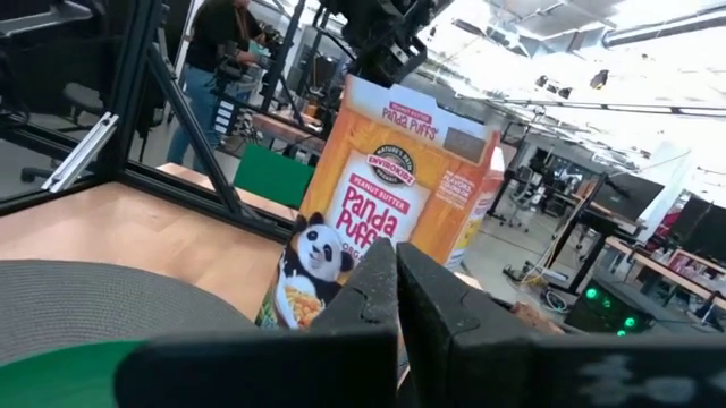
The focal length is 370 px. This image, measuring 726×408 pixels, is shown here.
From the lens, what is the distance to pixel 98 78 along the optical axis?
5.972 feet

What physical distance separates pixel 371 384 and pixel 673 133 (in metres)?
5.276

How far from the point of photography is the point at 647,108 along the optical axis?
4087 millimetres

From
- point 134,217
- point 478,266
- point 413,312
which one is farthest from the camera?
point 478,266

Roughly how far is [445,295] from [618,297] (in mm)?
3389

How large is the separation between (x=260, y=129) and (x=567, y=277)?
10.570 ft

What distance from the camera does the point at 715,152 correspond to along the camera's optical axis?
3741 mm

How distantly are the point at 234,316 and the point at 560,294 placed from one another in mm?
3814

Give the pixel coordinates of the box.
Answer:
(397, 193)

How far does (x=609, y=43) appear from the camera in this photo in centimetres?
377.6

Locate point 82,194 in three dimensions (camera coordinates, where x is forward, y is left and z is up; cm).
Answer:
(54.2, 41.5, 1.1)

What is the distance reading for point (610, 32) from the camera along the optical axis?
143.52 inches

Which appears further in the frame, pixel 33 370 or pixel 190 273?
pixel 190 273

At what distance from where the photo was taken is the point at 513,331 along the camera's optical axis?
0.198 ft

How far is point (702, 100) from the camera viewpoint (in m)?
3.810

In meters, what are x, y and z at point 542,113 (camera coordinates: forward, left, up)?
(4.644, -2.298, 1.111)

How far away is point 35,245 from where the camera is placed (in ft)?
1.328

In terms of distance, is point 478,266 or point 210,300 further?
point 478,266
